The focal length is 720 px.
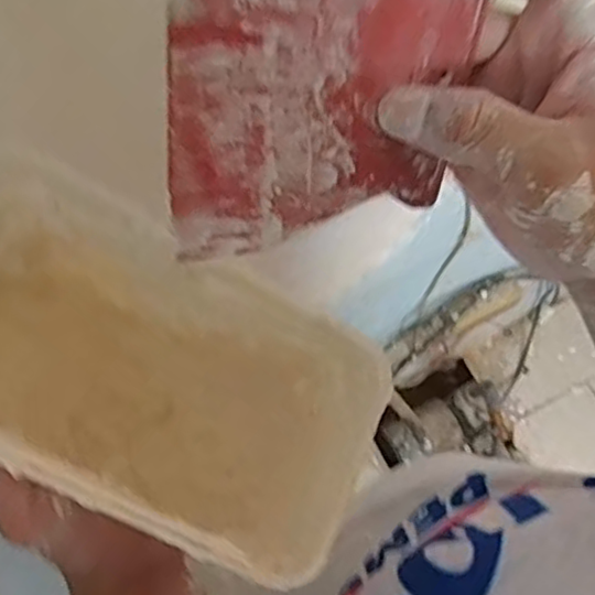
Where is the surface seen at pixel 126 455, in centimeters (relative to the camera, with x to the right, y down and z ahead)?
(-9.4, 8.7, 40.0)

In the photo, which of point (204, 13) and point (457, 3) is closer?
point (204, 13)

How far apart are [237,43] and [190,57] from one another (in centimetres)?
1.5

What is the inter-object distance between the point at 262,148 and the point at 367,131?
0.039m

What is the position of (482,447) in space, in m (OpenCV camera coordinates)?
(0.391, 0.318, 1.527)

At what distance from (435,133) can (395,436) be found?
4.588ft

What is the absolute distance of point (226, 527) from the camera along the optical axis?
38.9 centimetres

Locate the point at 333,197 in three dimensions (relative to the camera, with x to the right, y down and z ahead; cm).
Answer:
(1.3, -3.6, 25.9)

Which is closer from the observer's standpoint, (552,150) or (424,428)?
(552,150)

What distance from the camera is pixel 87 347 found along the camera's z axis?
1.326ft

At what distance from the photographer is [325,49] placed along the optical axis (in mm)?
220

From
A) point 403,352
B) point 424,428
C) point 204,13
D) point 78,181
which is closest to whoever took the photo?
point 204,13

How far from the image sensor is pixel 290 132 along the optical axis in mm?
235

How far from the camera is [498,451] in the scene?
151.9 centimetres

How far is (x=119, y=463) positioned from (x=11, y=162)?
0.182 m

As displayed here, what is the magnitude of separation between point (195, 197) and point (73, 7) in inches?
6.41

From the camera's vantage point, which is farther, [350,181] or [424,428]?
[424,428]

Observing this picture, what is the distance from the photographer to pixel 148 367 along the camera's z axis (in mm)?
406

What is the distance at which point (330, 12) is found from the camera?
8.42 inches

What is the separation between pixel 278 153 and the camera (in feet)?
0.783

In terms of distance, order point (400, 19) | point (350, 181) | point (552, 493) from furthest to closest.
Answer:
point (552, 493), point (350, 181), point (400, 19)

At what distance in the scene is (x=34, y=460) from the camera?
0.857 ft

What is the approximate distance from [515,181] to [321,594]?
26.5cm
